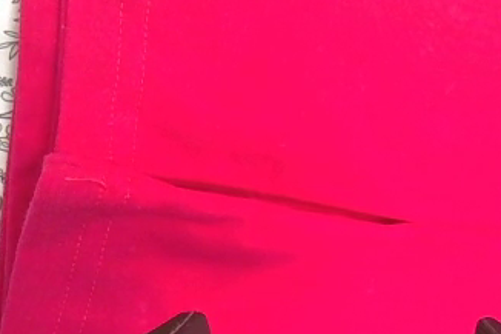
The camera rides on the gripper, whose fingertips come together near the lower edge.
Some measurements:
the cloth at column 345, row 122 L-R distance from jaws: right 0.002 m
forward distance from the gripper tips along the tool axis to the cloth at column 345, row 122: 0.079 m
